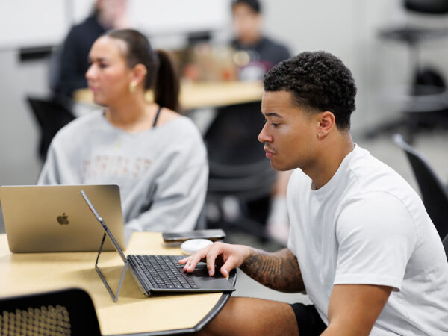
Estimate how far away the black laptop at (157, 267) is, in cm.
144.1
